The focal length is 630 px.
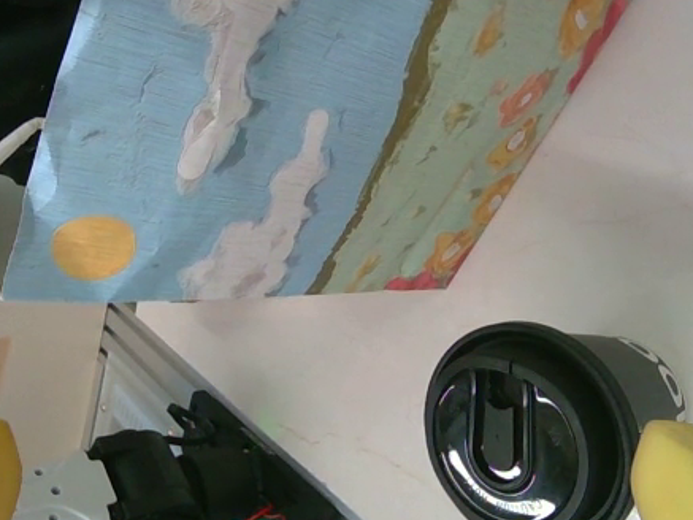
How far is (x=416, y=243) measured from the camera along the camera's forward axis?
34.8 cm

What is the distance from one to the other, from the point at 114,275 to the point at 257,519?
34.2 cm

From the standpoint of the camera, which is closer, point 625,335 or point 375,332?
point 625,335

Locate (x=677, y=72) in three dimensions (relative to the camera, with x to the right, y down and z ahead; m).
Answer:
(0.165, -0.094, 0.312)

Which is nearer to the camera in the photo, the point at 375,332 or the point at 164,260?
the point at 164,260

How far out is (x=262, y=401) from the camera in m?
0.542

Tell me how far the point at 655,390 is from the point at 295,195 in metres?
0.171

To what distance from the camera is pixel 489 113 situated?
300 millimetres

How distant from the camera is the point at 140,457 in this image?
45.2cm

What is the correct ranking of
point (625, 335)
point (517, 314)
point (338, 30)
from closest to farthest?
point (338, 30) → point (625, 335) → point (517, 314)

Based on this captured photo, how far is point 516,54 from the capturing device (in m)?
0.283

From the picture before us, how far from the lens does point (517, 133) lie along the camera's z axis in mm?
333

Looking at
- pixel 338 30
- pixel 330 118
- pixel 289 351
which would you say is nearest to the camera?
pixel 338 30

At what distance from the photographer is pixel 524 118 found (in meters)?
0.326

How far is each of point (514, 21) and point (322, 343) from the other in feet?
0.952

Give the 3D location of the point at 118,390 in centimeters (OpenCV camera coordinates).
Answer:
(-26.8, 15.3, 72.5)

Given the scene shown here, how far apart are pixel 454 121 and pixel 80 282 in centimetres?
17.7

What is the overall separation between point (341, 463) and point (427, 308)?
143 mm

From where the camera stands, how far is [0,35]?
0.617 ft

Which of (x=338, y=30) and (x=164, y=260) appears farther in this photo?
(x=164, y=260)

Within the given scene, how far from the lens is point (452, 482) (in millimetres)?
261

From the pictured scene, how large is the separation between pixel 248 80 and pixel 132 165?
5.0cm

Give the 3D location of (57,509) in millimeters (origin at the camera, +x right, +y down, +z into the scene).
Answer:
(-184, 159, 394)
